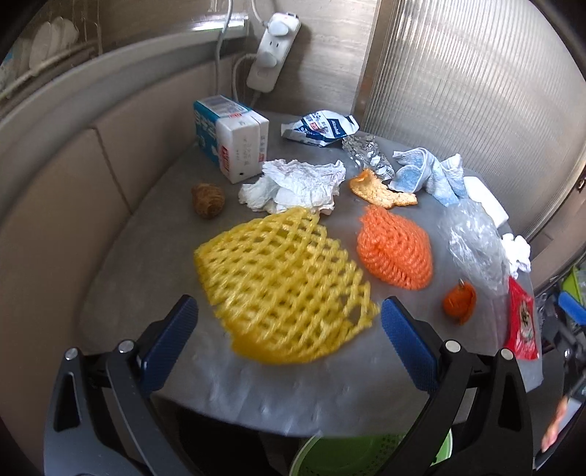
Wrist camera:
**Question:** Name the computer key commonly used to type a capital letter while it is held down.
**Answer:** The Shift key

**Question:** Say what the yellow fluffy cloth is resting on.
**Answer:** It is resting on the grey tabletop.

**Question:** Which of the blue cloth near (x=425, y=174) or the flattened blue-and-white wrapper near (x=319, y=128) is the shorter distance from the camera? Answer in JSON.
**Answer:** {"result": "blue cloth"}

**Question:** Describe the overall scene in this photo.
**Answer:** A grey tabletop is scattered with assorted items, including cloths, wrappers, crumpled tissue and a small carton. Black gripper fingers with blue parts reach in from the bottom of the view. Panelled walls stand behind and beside the table.

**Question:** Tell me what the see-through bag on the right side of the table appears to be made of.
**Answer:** Thin clear plastic

